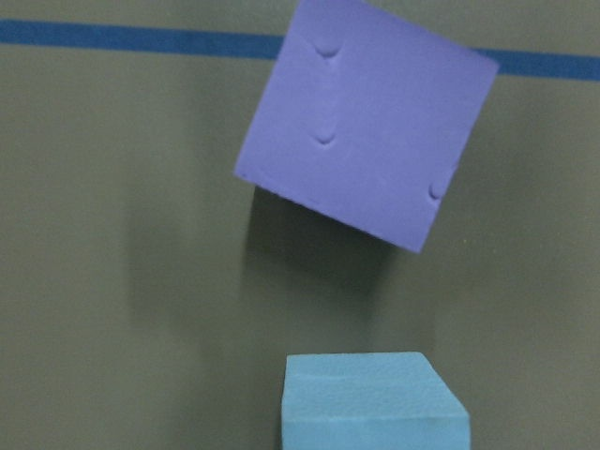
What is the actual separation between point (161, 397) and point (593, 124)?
224 mm

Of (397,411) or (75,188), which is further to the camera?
(75,188)

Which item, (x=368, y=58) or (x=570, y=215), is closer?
(x=368, y=58)

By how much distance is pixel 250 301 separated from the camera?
7.53 inches

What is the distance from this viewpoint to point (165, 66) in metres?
0.185

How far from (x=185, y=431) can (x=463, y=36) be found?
0.697 ft

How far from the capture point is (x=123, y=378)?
0.637 feet

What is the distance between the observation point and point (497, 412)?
0.636 feet

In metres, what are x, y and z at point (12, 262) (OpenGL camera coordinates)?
(-0.128, -0.018, -0.191)

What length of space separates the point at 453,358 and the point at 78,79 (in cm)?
20.4

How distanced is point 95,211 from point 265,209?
0.246 ft

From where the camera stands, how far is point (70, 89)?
0.610 ft

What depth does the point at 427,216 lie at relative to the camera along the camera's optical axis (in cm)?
12.9

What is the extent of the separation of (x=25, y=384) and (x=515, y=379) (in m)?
0.220

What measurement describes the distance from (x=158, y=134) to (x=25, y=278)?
0.088 meters

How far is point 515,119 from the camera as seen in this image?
0.185m

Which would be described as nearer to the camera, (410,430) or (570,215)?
(410,430)

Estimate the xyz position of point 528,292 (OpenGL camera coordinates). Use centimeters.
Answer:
(10.0, -3.1, -19.0)

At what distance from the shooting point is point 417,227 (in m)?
0.129

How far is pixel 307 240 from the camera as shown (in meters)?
0.189

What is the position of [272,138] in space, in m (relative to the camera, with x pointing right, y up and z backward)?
(-0.008, 0.025, -0.128)
